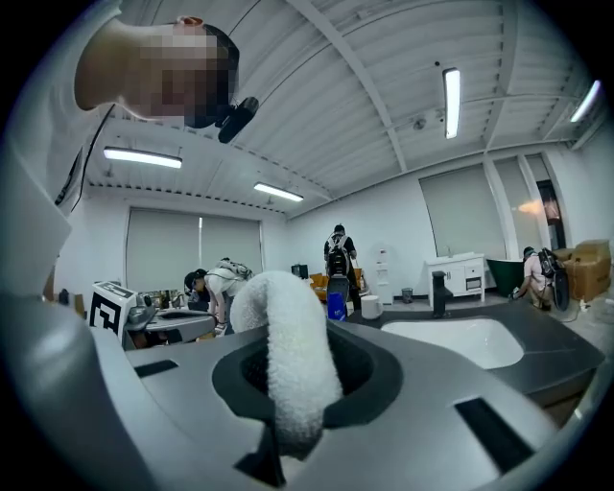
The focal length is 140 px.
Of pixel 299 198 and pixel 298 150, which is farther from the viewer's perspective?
pixel 299 198

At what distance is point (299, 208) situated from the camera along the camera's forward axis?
4564mm

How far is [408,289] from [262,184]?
3.56m

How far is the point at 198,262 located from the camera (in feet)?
10.36

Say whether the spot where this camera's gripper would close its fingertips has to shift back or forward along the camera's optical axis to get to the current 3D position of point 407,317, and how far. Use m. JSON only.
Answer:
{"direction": "forward", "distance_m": 0.423}

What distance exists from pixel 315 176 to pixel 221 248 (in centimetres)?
308.2

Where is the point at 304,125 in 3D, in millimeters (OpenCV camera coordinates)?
(-69, -1696, 1689)

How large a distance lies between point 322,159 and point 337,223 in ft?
5.89

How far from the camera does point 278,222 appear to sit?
483.8 cm

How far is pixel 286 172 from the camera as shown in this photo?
8.771 ft

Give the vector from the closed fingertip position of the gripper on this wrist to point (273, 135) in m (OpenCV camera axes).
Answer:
(-0.518, -1.680, 1.700)

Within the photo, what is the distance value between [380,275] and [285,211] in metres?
3.52

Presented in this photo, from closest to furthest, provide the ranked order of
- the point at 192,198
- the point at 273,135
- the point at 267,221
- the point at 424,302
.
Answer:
the point at 273,135
the point at 424,302
the point at 192,198
the point at 267,221

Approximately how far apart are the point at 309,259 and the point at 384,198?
2.71 meters

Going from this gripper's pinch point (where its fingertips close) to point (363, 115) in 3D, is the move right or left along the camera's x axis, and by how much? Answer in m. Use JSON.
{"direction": "right", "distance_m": 0.744}

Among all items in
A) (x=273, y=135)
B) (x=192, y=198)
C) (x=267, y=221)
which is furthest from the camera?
(x=267, y=221)

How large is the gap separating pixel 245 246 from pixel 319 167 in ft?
9.99

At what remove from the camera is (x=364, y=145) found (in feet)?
6.99

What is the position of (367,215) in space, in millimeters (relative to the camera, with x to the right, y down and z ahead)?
(1403, -739, 3315)

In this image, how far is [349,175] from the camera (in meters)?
3.10

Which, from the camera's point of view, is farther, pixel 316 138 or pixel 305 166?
pixel 305 166

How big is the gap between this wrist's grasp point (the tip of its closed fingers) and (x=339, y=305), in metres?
0.34

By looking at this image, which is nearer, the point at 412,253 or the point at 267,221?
the point at 412,253

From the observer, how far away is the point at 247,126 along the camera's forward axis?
1.54 m

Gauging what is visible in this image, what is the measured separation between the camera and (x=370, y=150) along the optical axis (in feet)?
7.38

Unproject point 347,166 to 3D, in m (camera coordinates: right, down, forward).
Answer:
(0.791, -1.651, 2.738)

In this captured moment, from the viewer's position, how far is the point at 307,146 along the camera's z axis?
2114mm
